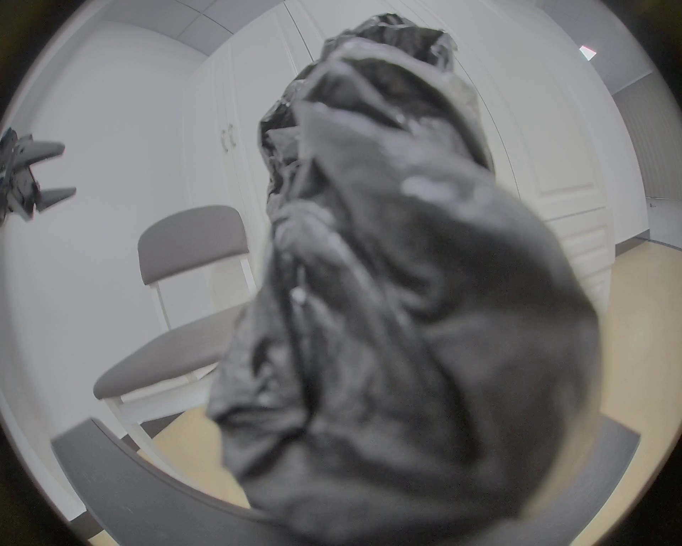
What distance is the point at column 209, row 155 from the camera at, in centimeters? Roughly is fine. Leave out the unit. 59
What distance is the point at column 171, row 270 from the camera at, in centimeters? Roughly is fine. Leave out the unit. 46
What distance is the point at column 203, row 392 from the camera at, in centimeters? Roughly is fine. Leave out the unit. 22
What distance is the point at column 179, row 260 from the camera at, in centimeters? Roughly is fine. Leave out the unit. 47
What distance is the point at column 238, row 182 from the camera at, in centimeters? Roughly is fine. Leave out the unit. 57
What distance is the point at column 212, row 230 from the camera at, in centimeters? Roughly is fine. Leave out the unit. 52
